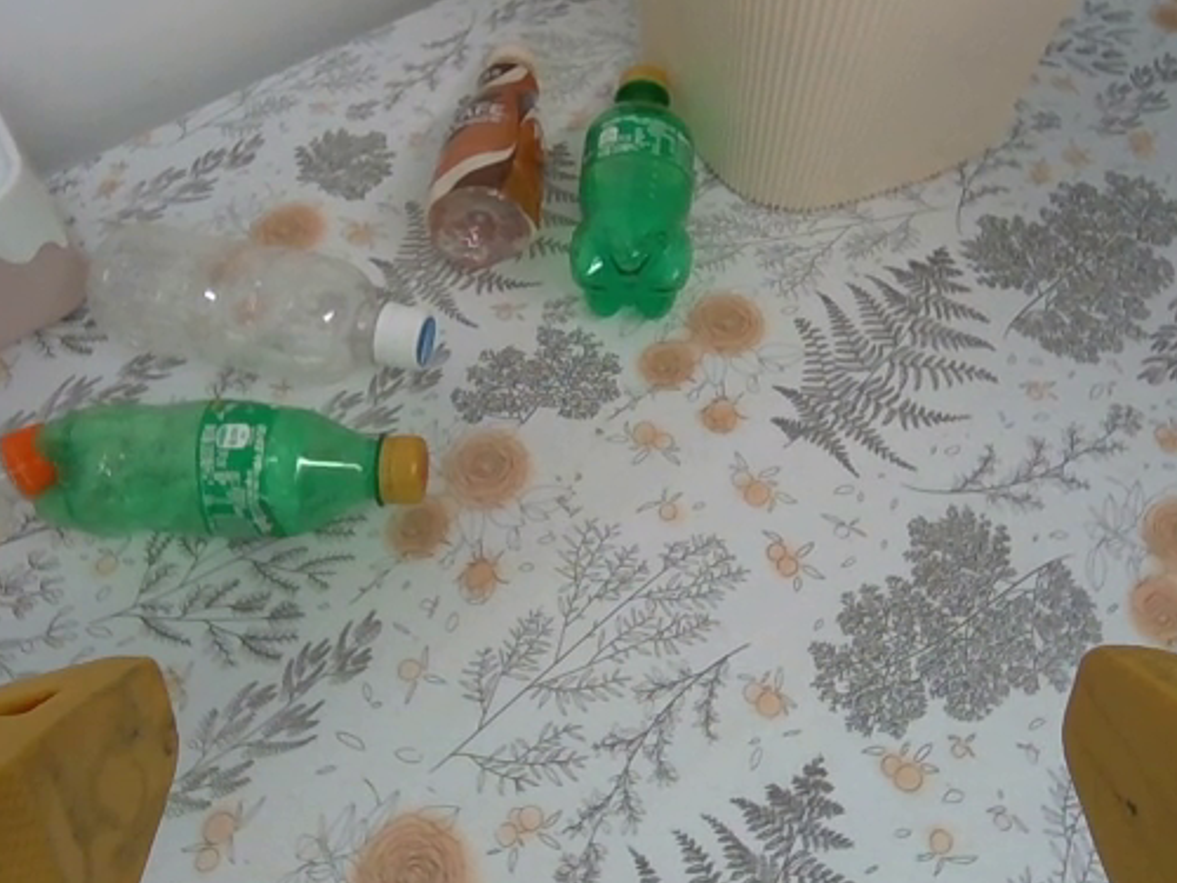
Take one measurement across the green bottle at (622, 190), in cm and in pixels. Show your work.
True size ≈ 5.8 cm
Edge pixels: (579, 189), (692, 193)
Size in pixels = √((692 - 579)² + (193 - 189)²) = 113 px
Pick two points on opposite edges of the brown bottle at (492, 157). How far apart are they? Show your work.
True size ≈ 5.4 cm
Edge pixels: (441, 157), (542, 157)
Size in pixels = 542 - 441 = 101 px
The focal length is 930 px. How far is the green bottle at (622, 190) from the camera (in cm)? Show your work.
Depth = focal length · true size / size in pixels = 930 · 5.8 / 113 = 47.7 cm
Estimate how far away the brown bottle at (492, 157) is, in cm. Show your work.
Depth = focal length · true size / size in pixels = 930 · 5.4 / 101 = 49.7 cm
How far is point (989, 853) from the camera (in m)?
0.35
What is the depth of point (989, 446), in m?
0.45
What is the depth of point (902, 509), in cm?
43.0
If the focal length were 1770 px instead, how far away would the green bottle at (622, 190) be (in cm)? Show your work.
Depth = focal length · true size / size in pixels = 1770 · 5.8 / 113 = 90.8 cm
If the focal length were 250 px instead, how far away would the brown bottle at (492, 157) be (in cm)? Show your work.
Depth = focal length · true size / size in pixels = 250 · 5.4 / 101 = 13.4 cm
